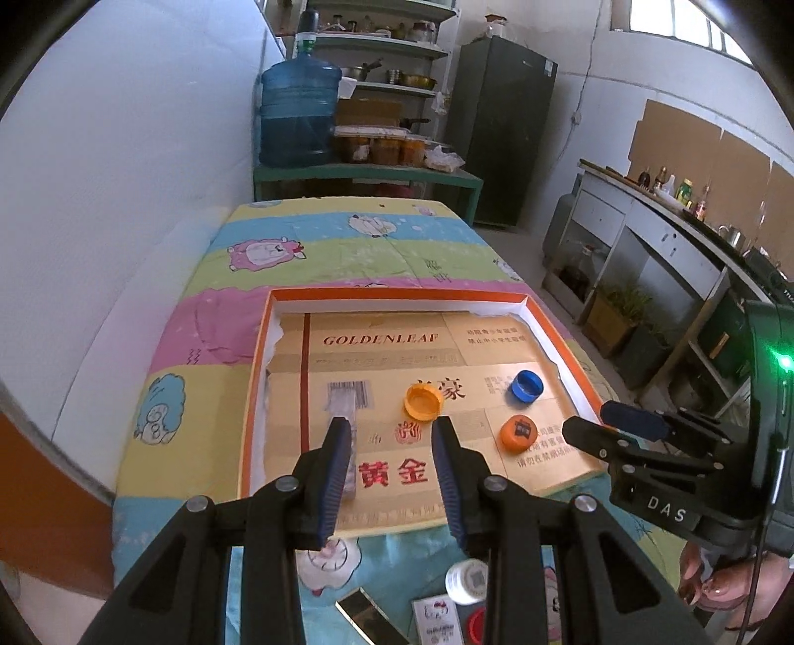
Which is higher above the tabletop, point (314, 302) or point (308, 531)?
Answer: point (308, 531)
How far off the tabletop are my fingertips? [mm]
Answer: 87 mm
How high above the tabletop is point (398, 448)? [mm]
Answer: 0 mm
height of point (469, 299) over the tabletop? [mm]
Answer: 22 mm
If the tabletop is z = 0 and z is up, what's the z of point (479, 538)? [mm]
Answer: 128 mm
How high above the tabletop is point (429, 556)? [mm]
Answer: 0 mm
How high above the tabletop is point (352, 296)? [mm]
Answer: 24 mm
